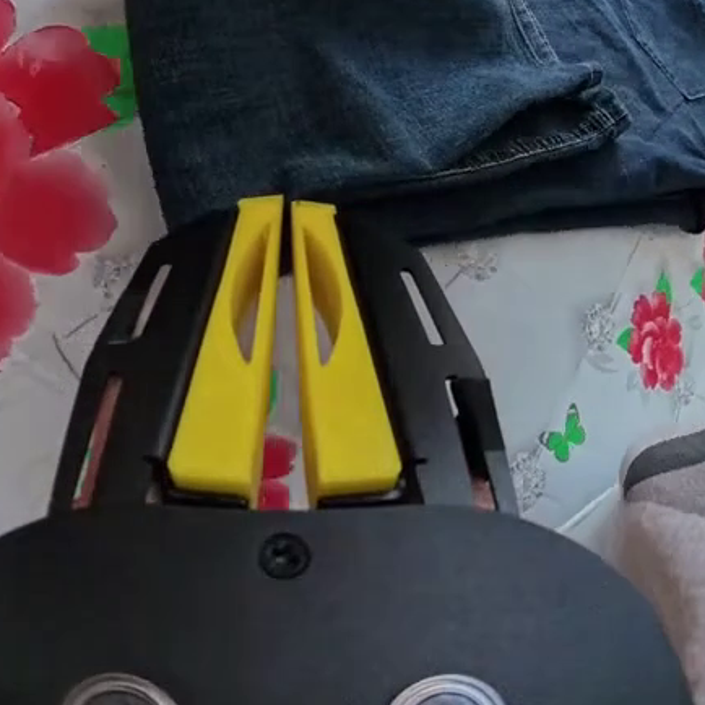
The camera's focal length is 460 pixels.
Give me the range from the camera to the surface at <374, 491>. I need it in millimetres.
73 millimetres
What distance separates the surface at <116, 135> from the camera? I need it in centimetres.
17.9 centimetres
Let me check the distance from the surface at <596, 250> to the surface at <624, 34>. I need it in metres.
0.229 metres
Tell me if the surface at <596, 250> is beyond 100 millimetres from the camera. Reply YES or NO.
YES
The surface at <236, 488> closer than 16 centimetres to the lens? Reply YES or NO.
YES
